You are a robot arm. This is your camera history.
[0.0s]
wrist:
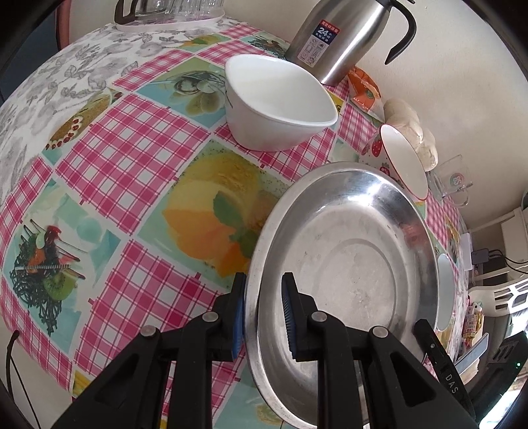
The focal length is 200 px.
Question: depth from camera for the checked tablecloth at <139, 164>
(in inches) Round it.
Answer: Around 6 inches.

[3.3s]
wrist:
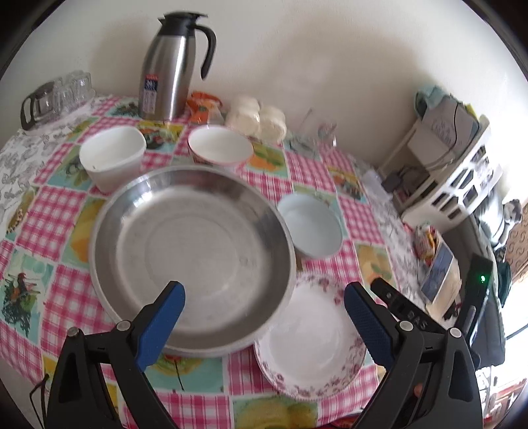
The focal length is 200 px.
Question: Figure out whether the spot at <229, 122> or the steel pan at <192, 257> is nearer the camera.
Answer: The steel pan at <192, 257>.

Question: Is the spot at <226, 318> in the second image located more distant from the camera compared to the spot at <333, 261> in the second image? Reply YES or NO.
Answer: NO.

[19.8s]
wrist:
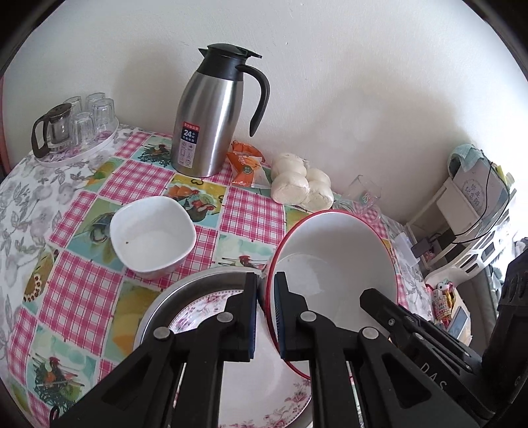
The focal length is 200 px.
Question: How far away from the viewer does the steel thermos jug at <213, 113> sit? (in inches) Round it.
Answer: Around 12 inches.

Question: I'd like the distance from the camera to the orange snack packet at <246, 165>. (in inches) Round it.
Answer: Around 16 inches.

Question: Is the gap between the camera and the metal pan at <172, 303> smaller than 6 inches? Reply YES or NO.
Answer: NO.

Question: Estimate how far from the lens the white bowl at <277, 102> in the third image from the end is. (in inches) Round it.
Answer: Around 8 inches.

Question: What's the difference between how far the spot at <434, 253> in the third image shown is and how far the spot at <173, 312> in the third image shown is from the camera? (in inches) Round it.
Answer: Around 20 inches.

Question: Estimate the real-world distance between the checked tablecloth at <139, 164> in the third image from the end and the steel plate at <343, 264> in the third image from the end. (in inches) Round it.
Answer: Around 8 inches.

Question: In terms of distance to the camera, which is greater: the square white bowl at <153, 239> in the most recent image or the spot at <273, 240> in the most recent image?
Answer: The spot at <273, 240> in the most recent image.

